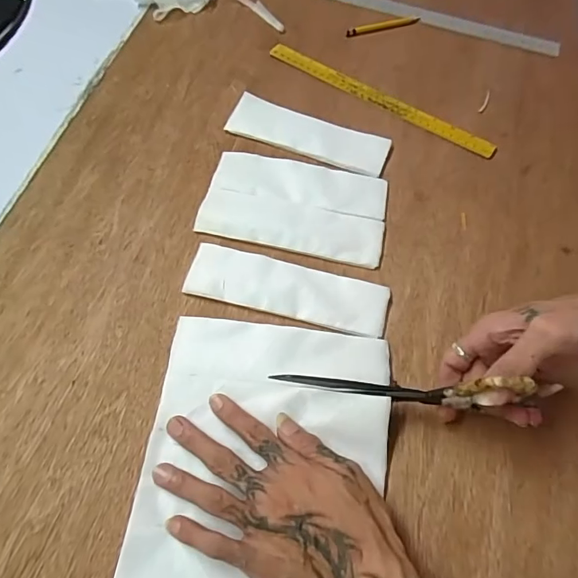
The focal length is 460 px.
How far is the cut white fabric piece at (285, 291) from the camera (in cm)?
42.7
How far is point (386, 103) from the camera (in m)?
0.567
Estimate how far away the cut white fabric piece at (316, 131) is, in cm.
52.6
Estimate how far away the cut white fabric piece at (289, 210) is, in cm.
47.6
